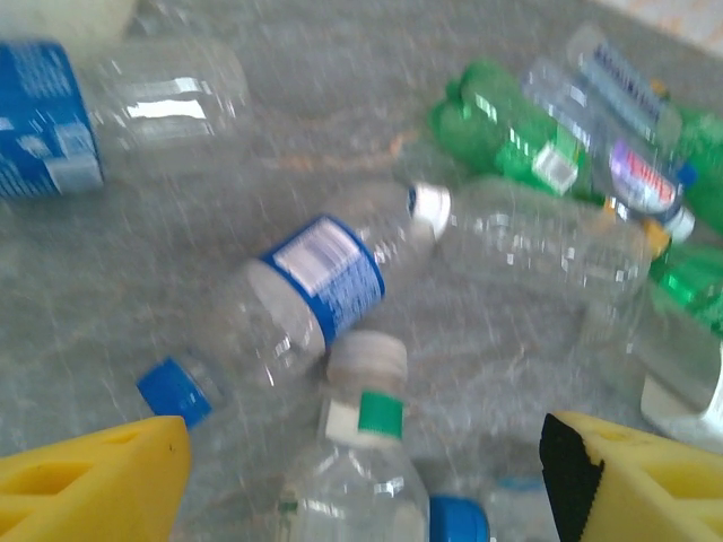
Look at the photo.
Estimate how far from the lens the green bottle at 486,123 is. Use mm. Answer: 287 mm
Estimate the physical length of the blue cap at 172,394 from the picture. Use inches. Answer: 1.1 in
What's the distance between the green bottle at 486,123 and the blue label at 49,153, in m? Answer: 0.241 m
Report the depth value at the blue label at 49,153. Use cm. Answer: 17.9 cm
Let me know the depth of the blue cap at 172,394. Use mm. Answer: 176 mm
